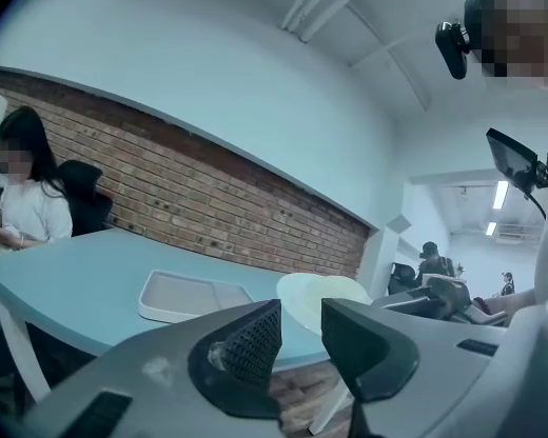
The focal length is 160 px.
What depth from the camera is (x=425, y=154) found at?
1330 millimetres

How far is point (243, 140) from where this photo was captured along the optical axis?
0.918 m

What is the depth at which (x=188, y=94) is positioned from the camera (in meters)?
0.758

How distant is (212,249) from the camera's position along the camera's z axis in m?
0.984

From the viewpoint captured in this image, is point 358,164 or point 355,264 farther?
point 355,264

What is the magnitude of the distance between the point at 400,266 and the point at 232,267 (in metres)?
1.859

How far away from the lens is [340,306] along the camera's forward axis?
7.6 cm

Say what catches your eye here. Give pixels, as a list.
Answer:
- plate [316, 300]

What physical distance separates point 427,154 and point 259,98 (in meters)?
1.946

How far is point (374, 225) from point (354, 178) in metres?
0.580

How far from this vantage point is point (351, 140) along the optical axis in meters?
1.320

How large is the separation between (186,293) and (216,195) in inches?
27.10

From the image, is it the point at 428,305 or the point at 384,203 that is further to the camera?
the point at 384,203

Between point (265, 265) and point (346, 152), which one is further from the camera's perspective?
point (346, 152)

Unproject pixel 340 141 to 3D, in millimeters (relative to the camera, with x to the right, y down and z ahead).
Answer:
(580, -702, 1260)

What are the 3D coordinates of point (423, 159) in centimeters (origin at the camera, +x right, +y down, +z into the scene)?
(174.2, -73.9, 134.5)

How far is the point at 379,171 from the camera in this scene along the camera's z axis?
1.516 metres

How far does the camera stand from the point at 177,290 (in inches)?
16.18
